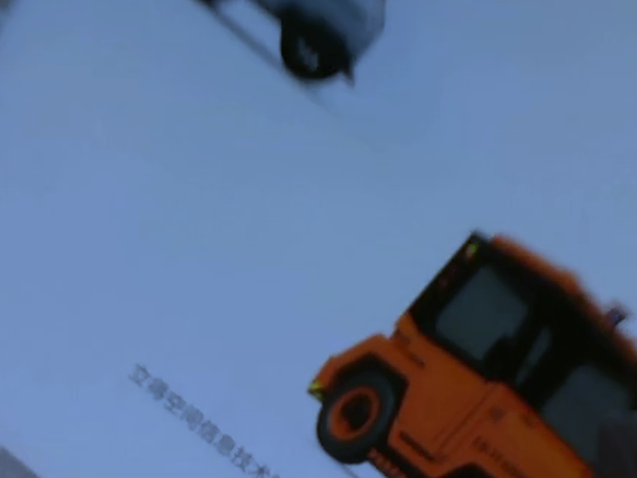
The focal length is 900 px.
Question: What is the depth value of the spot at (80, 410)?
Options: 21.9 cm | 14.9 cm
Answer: 21.9 cm

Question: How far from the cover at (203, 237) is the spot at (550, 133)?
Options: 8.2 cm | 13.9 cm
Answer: 8.2 cm

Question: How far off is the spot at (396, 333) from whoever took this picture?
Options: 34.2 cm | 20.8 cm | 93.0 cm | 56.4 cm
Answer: 20.8 cm

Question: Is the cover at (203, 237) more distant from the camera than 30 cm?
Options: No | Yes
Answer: No

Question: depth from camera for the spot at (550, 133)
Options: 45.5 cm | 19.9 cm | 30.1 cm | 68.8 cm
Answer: 19.9 cm

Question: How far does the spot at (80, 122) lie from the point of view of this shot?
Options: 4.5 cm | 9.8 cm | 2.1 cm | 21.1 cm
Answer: 21.1 cm

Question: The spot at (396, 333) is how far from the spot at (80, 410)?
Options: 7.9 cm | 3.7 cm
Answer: 7.9 cm

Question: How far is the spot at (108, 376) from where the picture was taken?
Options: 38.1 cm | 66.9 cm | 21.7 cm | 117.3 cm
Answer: 21.7 cm

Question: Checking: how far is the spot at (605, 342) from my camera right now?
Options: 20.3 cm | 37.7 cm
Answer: 20.3 cm

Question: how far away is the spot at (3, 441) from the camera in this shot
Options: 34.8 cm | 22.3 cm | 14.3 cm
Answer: 22.3 cm

